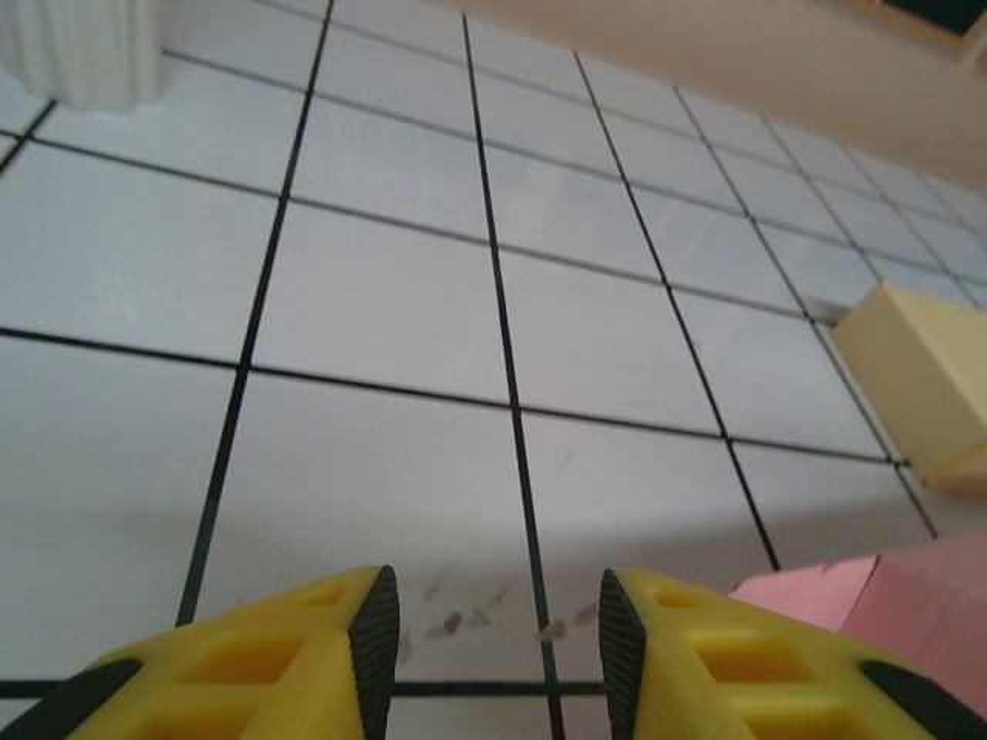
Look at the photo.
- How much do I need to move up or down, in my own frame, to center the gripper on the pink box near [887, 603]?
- 5.4 cm down
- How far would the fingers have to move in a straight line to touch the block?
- 29.7 cm
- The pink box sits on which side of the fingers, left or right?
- right
